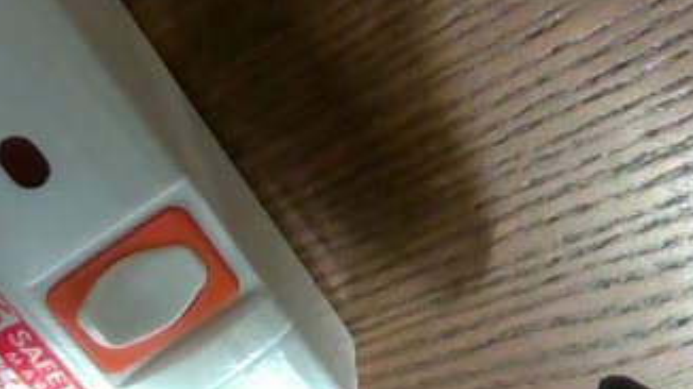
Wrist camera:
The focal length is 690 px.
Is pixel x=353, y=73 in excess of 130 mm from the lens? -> No
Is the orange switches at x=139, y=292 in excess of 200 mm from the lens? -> No
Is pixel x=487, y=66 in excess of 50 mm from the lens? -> Yes
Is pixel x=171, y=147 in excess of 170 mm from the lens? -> No
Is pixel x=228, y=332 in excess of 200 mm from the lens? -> No
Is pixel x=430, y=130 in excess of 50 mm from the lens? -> Yes
